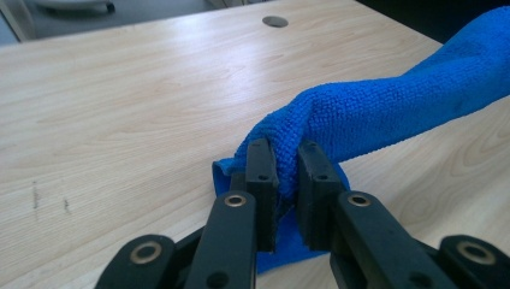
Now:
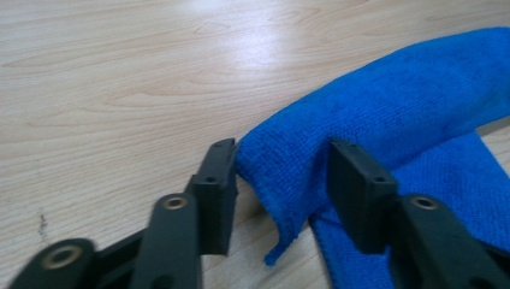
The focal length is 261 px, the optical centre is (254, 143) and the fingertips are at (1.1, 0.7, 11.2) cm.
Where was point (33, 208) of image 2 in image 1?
[60, 197]
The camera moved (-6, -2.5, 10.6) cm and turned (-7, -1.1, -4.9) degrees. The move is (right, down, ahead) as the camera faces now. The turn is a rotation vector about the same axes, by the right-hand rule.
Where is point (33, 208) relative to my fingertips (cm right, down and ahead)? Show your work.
In image 1: (60, 197)
Lens distortion: small
With the camera's turn undone = (60, 197) rotated by (7, 1.1, 4.9) degrees = (68, 148)
Parallax in y = 148 - 208 = -60 px
Pixels from centre = 148 - 143 = 5 px
Depth = (focal length * move down - pixels from centre * move ahead) / parallax = (261 * (-2.5) - 5 * 10.6) / (-60) = (-652.5 - 53) / (-60) = -705.5 / (-60) = 11.8 cm
Right of the camera = (x - centre x) * depth / focal length = (33 - 254) * 11.8 / 261 = -10.0 cm
Down from the camera = (y - centre y) * depth / focal length = (208 - 143) * 11.8 / 261 = 2.9 cm
Offset = (right, down, depth) - fingertips = (-10.0, 2.9, 11.8) - (1.1, 0.7, 11.2) = (-11.1, 2.2, 0.6) cm
Between the fingers? no
